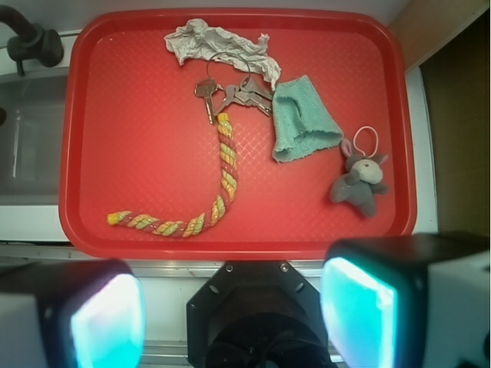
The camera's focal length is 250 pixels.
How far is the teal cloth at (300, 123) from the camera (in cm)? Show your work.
Real size ≈ 8.7 cm
Opposite edges: (287, 82), (311, 154)
Size in pixels = √((311 - 287)² + (154 - 82)²) = 76 px
Depth = focal length × real size / size in pixels = 250 × 8.7 / 76 = 28.6 cm
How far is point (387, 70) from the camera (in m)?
0.299
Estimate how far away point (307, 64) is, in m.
0.300
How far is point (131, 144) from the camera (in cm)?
28.9
